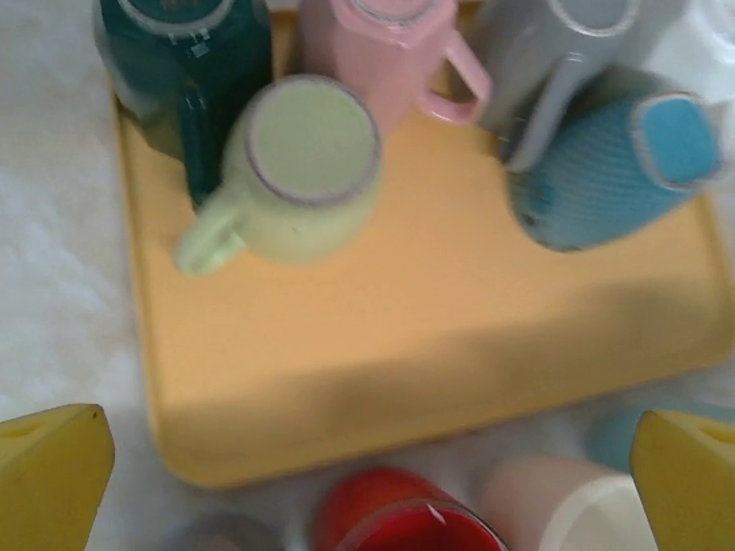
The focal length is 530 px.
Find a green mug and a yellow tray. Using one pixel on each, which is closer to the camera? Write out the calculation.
Green mug: at (182, 16), depth ≈ 20.5 cm
Yellow tray: at (447, 325), depth ≈ 32.2 cm
Depths: 20.5 < 32.2
Closer: green mug
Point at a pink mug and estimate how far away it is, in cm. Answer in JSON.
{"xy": [378, 4], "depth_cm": 22.6}
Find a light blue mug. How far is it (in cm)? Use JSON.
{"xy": [636, 157], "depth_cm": 25.1}
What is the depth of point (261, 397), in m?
0.293
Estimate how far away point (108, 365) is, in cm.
28.4
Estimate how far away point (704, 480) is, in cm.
7.6
